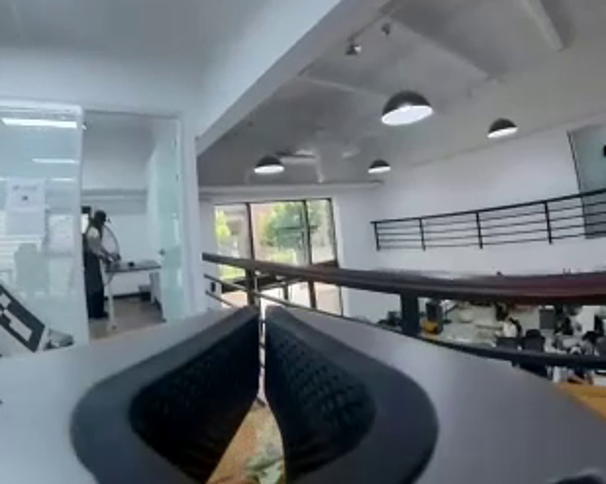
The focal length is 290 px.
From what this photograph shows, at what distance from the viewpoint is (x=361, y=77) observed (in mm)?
4352

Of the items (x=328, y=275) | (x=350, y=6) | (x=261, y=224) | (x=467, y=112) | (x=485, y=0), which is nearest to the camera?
(x=350, y=6)

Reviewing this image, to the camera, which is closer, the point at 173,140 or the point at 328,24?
the point at 328,24

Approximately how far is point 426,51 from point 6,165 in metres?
5.25

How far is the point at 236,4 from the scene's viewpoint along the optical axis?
1809 millimetres

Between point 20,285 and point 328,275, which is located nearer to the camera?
point 328,275

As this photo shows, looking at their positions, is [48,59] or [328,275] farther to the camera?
[48,59]

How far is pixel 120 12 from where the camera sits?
2.15 meters

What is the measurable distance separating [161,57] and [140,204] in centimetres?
317.3

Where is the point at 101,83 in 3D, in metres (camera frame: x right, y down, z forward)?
(-1.875, -1.402, 2.102)

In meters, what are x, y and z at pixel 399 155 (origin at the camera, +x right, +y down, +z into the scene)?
(2.409, -2.041, 7.038)

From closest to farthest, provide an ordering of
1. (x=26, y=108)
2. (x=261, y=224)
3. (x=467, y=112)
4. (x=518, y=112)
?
(x=26, y=108) < (x=518, y=112) < (x=467, y=112) < (x=261, y=224)

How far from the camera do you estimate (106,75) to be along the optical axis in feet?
7.00

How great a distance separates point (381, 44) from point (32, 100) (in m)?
4.17

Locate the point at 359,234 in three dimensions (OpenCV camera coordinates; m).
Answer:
(1.520, -0.187, 8.056)

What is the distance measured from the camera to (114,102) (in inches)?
84.84

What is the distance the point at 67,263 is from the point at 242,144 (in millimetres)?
4342

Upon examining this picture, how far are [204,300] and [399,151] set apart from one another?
238.01 inches

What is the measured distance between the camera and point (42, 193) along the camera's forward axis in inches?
72.47

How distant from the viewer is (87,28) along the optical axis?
199.2 centimetres

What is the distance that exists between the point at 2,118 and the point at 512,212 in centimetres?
772.4

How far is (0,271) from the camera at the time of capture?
167.6 cm

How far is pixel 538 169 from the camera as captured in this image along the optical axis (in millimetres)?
4906
